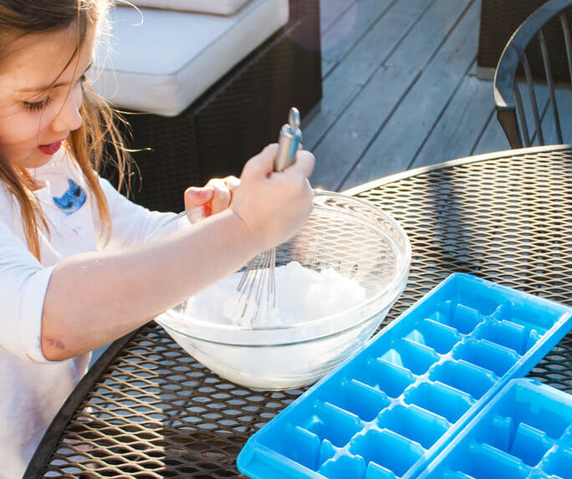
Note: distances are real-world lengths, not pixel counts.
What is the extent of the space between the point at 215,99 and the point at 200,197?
4.22 feet

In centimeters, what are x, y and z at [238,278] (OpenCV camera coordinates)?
(-5, 4, 89)

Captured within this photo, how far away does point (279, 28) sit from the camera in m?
2.56

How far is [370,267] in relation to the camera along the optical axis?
89cm

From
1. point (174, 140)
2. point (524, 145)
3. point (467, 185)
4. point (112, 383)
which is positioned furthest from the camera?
point (174, 140)

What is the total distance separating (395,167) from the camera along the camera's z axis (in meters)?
2.62

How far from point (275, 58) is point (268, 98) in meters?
0.12

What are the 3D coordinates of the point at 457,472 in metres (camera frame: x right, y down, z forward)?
(0.14, 0.19, 0.63)

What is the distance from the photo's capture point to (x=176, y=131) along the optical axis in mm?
2151

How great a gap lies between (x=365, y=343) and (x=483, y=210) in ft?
1.14

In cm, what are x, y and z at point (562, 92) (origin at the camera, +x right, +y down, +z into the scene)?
(100, -53, 297)

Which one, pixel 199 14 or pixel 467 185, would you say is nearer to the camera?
pixel 467 185

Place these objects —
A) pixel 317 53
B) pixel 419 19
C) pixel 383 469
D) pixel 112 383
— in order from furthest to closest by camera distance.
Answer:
pixel 419 19, pixel 317 53, pixel 112 383, pixel 383 469

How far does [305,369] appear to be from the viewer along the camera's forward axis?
739mm

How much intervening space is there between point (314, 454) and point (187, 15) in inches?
74.2

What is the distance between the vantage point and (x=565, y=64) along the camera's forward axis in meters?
2.92

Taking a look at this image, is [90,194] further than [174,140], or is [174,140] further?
[174,140]

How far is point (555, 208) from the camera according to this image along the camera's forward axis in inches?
41.2

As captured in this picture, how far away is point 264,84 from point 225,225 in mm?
1794

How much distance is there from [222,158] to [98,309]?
1.64 metres

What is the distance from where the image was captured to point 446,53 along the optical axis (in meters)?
3.30

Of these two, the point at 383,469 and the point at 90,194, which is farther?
the point at 90,194

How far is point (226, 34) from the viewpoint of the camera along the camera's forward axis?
2248mm
